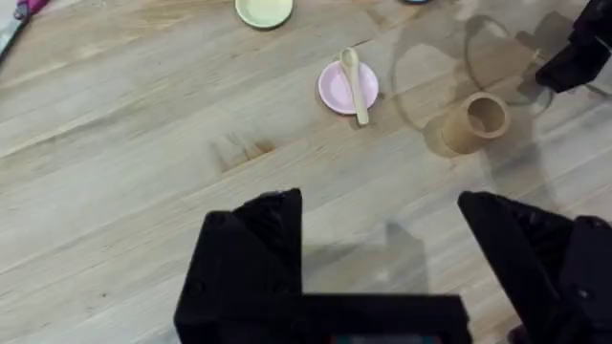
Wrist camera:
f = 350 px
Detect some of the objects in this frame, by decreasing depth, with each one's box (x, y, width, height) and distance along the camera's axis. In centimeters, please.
- pink plate: [318, 61, 61, 54], 46.6 cm
- wooden spoon: [339, 48, 30, 78], 46.4 cm
- brown cylindrical cup: [441, 93, 70, 61], 43.8 cm

